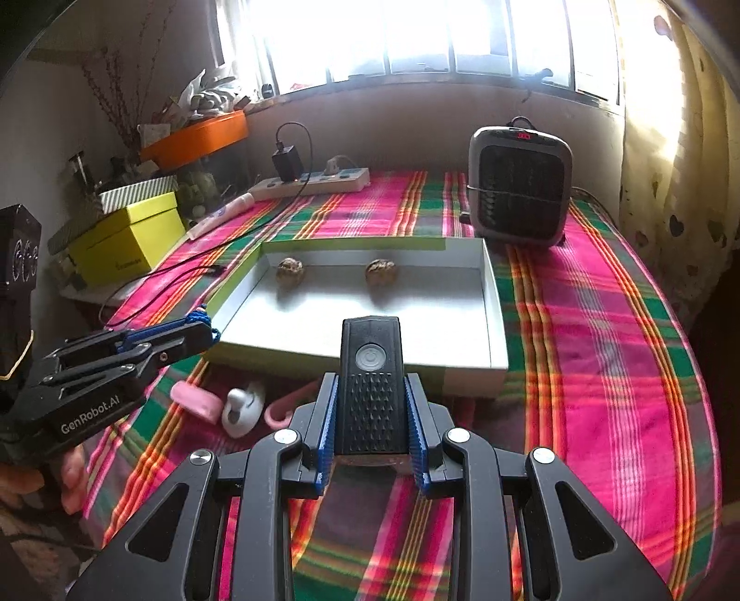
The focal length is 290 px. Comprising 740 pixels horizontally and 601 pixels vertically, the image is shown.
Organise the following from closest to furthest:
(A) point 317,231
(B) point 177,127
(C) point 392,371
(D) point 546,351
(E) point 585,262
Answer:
1. (C) point 392,371
2. (D) point 546,351
3. (E) point 585,262
4. (A) point 317,231
5. (B) point 177,127

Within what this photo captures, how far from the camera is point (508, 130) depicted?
0.736 ft

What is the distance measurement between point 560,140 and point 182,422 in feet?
1.44

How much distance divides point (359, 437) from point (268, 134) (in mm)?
731

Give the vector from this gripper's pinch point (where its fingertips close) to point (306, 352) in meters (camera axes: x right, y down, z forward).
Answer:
(-0.039, -0.010, 0.044)

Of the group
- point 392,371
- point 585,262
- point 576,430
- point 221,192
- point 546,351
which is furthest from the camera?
point 221,192

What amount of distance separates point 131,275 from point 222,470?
1.758 feet

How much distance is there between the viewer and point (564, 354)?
18.2 cm

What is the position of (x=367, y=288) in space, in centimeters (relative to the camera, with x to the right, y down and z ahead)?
(0.0, -2.1, 26.7)

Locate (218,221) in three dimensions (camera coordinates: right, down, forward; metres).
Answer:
(-0.278, -0.167, 0.461)

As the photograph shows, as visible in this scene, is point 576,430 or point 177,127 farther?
point 177,127

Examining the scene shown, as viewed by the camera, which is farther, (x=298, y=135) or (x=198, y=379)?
(x=298, y=135)

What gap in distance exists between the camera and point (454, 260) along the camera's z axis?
26.6 cm

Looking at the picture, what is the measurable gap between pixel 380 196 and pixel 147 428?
0.45 m

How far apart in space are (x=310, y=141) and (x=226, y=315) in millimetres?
523

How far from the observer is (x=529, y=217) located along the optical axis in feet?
0.85

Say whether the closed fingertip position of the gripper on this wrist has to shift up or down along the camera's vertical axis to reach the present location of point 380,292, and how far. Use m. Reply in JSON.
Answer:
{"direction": "up", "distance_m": 0.053}

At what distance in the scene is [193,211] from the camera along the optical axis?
0.55 meters

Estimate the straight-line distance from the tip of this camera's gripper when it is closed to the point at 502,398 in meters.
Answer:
0.10

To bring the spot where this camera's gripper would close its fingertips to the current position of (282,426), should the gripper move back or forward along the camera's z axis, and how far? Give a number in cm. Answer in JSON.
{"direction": "forward", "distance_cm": 3.0}

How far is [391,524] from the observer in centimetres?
12.3

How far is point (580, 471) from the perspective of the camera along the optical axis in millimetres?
117

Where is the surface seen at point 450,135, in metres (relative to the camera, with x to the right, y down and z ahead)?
(0.175, -0.372, 0.503)

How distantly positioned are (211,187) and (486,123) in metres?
0.62

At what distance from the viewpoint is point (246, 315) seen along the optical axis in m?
0.26

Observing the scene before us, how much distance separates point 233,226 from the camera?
44.9cm

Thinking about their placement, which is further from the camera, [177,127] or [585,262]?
[177,127]
